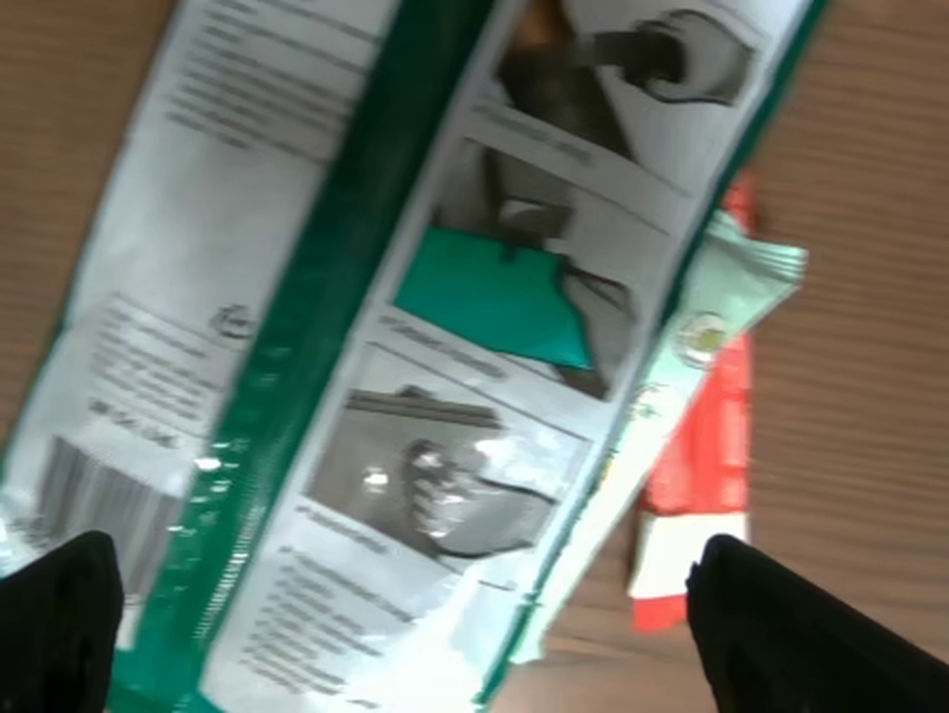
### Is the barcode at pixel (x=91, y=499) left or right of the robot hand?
left

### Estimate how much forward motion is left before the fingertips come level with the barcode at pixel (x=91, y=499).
5.9 centimeters

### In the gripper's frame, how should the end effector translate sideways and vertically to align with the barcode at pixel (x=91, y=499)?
left 7.3 centimeters; down 3.7 centimeters

